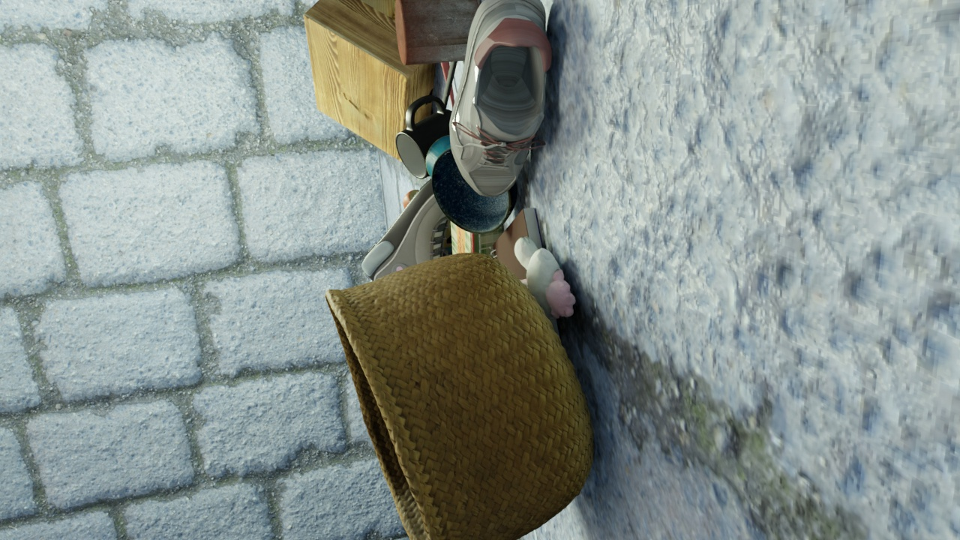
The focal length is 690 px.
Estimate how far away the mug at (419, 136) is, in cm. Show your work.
Edges: (440, 99), (405, 168)
Actual size ≈ 11.7 cm
Size in pixels = √((440 − 405)² + (168 − 99)²) = 77 px
Distance = focal length × actual size / size in pixels = 690 × 11.7 / 77 = 104.8 cm
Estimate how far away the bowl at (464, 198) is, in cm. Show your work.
Edges: (431, 171), (503, 222)
Actual size ≈ 10.9 cm
Size in pixels = √((503 − 431)² + (222 − 171)²) = 88 px
Distance = focal length × actual size / size in pixels = 690 × 10.9 / 88 = 85.5 cm
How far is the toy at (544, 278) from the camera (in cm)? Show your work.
Edges: (521, 237), (566, 317)
Actual size ≈ 9.6 cm
Size in pixels = √((566 − 521)² + (317 − 237)²) = 92 px
Distance = focal length × actual size / size in pixels = 690 × 9.6 / 92 = 72.0 cm
